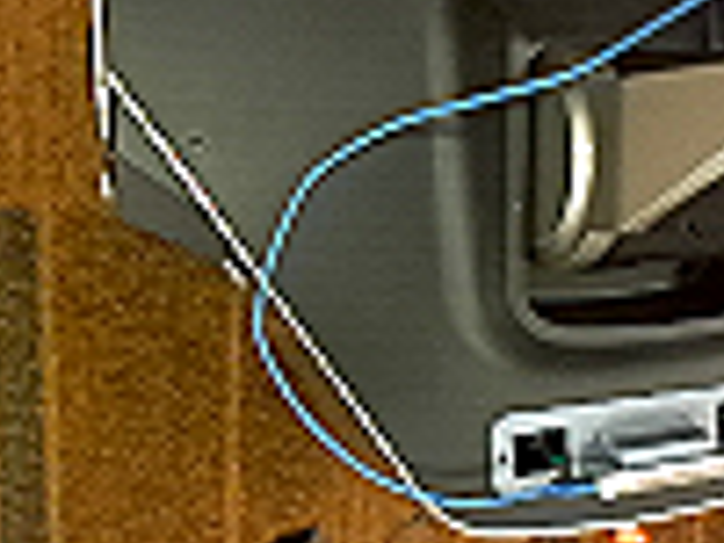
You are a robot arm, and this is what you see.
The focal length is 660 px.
> Could you estimate how far the spot at pixel (329, 148) is from the camera?
386 mm
> Give the depth of the spot at pixel (662, 307) relative to the camera.
431 mm
> Taking depth into account, what's the distance between the spot at pixel (329, 32) and the spot at pixel (705, 148)?
218 mm
> Which is further off, the spot at pixel (162, 380) or the spot at pixel (684, 18)?
The spot at pixel (162, 380)
> Which of the spot at pixel (423, 372) and the spot at pixel (705, 148) is the camera farther from?
The spot at pixel (423, 372)
